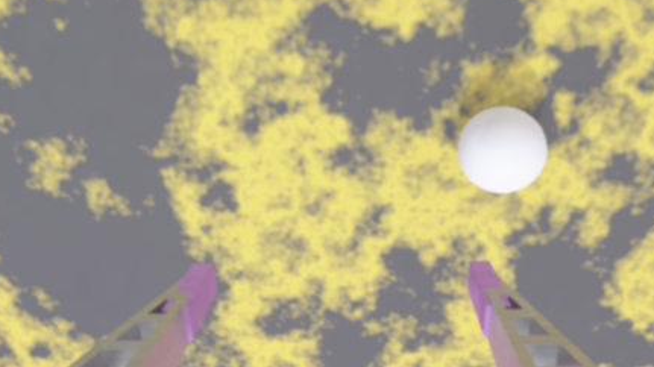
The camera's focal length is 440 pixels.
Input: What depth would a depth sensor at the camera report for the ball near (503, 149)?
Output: The ball near (503, 149) sits about 25.4 centimeters away.
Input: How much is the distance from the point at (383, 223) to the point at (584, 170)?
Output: Approximately 15.5 centimeters.
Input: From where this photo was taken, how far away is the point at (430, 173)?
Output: Around 32.4 centimeters.
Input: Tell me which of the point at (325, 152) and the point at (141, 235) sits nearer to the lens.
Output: Looks like the point at (325, 152).
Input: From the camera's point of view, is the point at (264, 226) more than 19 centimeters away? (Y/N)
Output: Y
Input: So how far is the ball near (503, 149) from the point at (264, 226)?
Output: I'd say 19.5 centimeters.
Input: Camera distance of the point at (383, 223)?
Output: Approximately 34.5 centimeters.
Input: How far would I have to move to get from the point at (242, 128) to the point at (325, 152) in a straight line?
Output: They're about 6.4 centimeters apart.
